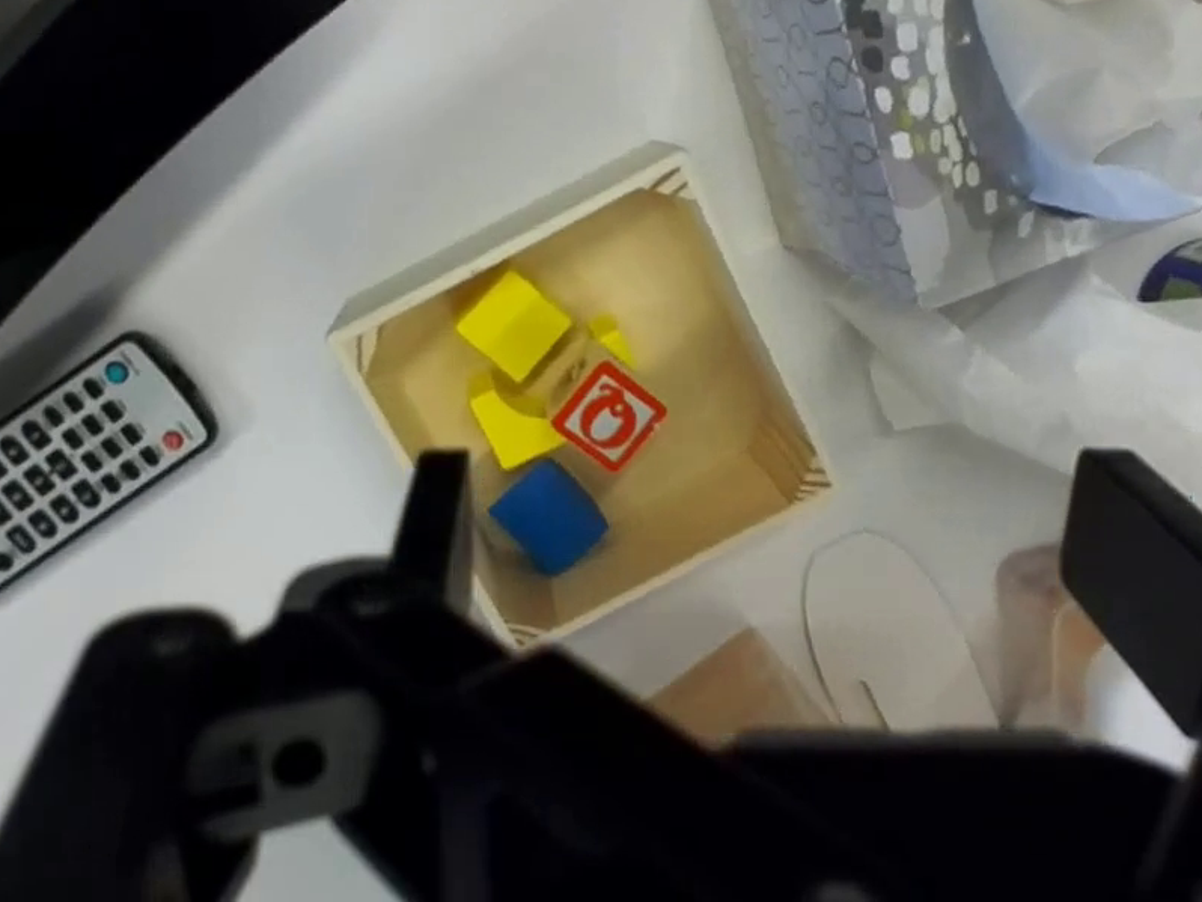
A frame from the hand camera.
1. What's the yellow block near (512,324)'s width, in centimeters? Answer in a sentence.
To grasp the yellow block near (512,324), the gripper must open about 2.9 centimeters.
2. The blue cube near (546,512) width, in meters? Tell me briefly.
The blue cube near (546,512) is roughly 0.038 meters across.
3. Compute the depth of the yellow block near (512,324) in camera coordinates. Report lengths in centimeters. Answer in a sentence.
The yellow block near (512,324) has a depth from the camera of 36.8 centimeters.
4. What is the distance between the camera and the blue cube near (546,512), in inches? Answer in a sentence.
The estimated depth of the blue cube near (546,512) from the camera is 16.0 inches.
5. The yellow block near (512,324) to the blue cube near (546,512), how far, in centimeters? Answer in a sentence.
The blue cube near (546,512) lies at a distance from the yellow block near (512,324) of about 7.9 centimeters.
